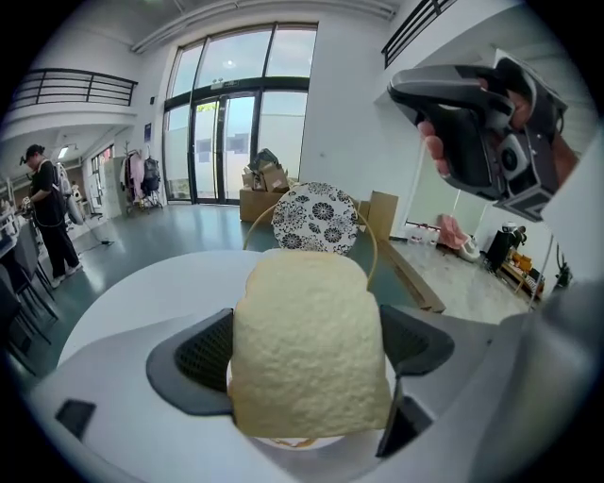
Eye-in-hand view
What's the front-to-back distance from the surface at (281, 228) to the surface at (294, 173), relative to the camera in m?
2.02 metres
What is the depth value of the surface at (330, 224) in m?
0.64 metres
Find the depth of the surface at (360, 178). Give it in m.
2.43 metres
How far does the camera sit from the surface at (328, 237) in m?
0.65 metres
